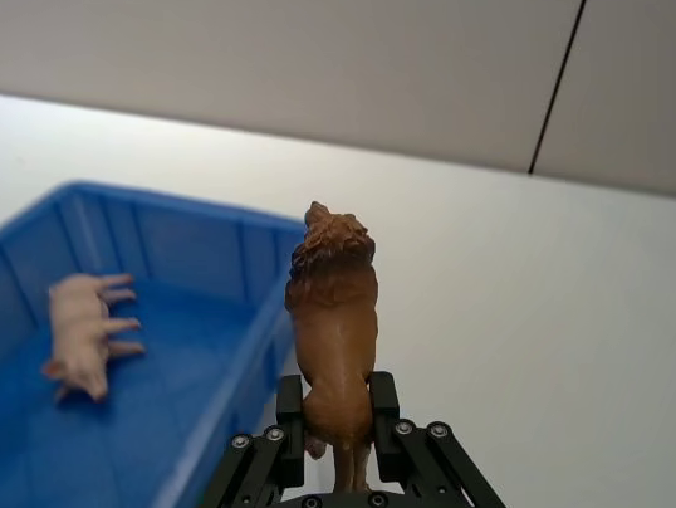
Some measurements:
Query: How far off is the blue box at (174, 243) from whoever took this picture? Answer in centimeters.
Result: It's roughly 32.2 centimeters from the lens.
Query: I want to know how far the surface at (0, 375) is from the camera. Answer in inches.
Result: About 11.0 inches.
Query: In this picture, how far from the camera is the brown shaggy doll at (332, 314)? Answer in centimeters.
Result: About 16.9 centimeters.
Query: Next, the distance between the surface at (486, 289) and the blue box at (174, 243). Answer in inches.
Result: Approximately 8.9 inches.
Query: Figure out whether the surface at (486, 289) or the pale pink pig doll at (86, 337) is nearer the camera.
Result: The pale pink pig doll at (86, 337), it seems.
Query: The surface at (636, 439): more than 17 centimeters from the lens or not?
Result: yes
